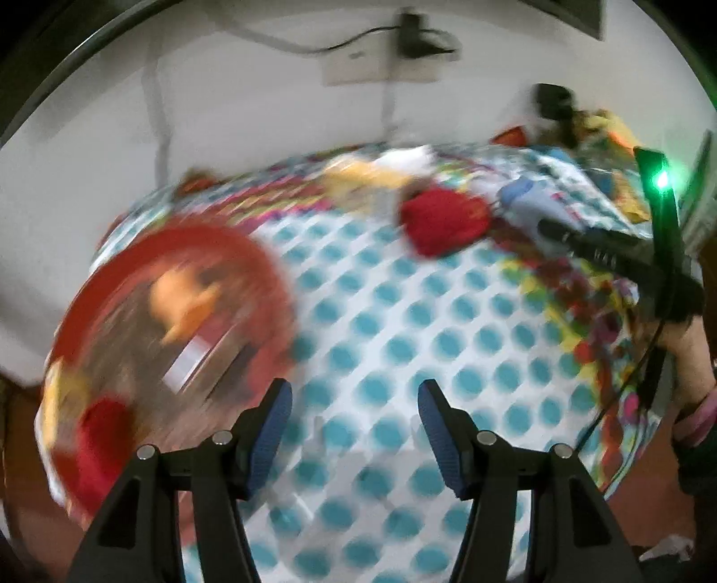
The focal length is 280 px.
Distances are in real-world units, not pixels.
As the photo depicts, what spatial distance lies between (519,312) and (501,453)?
18.4 centimetres

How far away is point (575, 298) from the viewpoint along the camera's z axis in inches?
8.41

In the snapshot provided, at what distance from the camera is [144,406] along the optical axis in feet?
0.586

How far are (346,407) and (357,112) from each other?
1.293 feet

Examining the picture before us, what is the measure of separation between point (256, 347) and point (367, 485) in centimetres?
13.2

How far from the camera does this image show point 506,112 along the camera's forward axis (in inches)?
13.72

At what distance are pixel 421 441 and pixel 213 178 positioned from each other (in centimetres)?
44.2

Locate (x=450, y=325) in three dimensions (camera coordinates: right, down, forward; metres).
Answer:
(0.077, 0.013, 0.210)

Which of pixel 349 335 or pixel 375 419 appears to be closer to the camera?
pixel 375 419

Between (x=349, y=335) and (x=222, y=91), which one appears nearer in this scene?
(x=349, y=335)

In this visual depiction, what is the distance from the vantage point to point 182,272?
198 millimetres

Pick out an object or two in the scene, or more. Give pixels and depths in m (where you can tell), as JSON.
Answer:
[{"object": "red sock", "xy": [444, 220], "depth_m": 0.221}, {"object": "red tray", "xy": [265, 269]}]

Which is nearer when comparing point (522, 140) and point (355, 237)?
point (355, 237)

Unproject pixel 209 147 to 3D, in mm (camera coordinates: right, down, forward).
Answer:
(-219, -245, 321)

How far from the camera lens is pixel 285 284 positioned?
0.631 ft

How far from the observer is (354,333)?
0.694ft

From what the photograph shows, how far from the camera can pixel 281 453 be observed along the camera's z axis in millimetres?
164

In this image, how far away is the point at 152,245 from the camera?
0.850 ft
